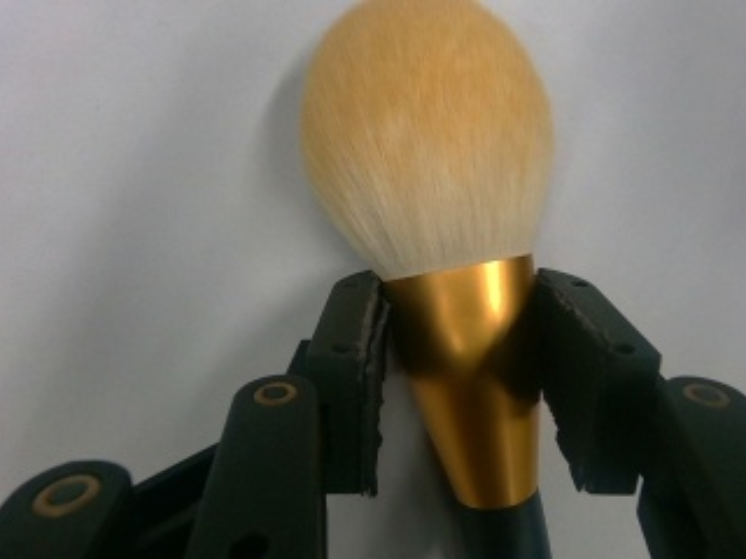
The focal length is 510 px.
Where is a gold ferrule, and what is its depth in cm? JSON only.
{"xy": [460, 331], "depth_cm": 7.9}
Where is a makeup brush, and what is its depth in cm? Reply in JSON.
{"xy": [427, 122], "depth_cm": 7.0}
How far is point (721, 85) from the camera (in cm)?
12.1
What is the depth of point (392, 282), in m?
0.080
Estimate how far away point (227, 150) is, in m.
0.106
